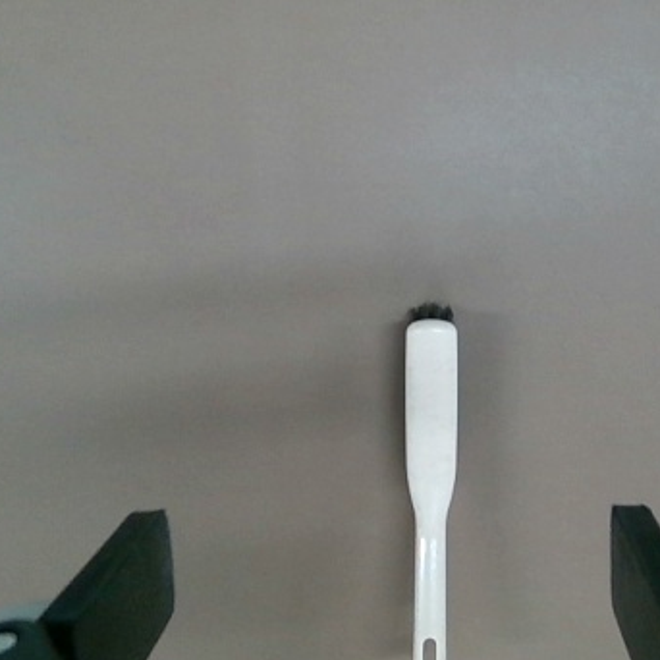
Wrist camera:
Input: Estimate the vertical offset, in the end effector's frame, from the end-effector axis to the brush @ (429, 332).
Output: Down by 2.0in
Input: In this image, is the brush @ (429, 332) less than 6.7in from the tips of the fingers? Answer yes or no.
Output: No
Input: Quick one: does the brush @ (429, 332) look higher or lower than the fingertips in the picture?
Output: Higher
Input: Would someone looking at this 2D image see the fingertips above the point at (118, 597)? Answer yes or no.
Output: Yes
